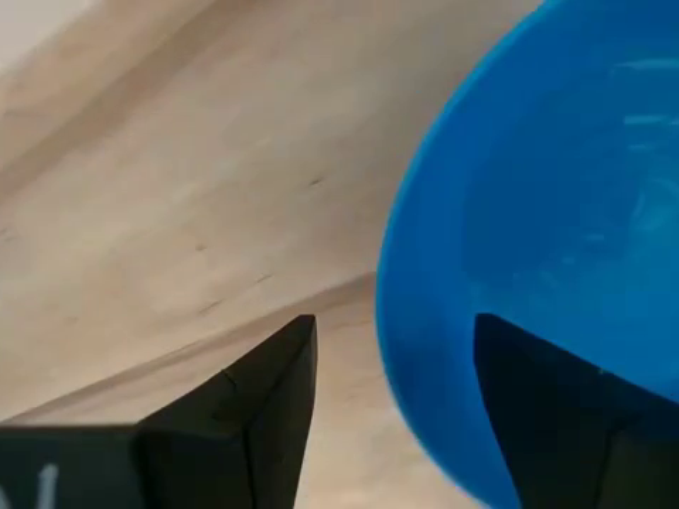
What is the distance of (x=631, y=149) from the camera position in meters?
0.108

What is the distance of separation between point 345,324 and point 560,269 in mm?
65

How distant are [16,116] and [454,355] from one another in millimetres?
139

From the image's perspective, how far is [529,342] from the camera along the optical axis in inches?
3.38

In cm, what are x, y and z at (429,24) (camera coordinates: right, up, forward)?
(2.2, 5.6, 11.1)

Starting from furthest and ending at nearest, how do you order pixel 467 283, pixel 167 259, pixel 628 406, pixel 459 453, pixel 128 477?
pixel 167 259 > pixel 467 283 > pixel 459 453 > pixel 628 406 > pixel 128 477

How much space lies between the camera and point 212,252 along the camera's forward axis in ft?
0.463

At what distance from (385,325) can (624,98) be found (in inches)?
3.03

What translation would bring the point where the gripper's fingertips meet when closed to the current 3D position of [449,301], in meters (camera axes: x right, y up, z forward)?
(0.014, 0.008, 0.008)

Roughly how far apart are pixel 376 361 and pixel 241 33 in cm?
10.3

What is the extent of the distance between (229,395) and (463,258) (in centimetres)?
7.5

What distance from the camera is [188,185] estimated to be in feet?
0.441

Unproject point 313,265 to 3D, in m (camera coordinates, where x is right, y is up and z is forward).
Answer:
(-0.008, -0.003, 0.138)

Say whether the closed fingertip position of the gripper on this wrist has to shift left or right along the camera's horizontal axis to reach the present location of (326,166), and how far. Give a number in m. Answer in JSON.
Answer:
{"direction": "left", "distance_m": 0.018}

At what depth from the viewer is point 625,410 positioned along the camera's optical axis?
2.37 inches

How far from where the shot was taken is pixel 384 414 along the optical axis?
6.13 inches

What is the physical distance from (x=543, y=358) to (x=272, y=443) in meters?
0.048

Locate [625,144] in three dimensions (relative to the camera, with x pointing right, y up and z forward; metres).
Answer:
(0.069, 0.026, 0.107)

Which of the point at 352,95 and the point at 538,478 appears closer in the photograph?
the point at 538,478

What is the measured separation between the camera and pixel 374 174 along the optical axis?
0.126 metres

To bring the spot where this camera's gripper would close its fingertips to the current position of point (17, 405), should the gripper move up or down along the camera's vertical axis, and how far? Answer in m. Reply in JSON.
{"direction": "down", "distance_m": 0.037}

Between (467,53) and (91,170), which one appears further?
(91,170)

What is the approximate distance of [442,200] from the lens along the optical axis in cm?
10.9

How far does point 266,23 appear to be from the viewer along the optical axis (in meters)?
0.116

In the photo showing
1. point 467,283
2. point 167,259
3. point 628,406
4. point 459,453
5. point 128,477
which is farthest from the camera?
point 167,259

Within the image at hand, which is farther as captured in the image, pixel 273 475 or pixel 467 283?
pixel 467 283

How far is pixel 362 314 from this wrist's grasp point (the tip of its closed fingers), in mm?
34
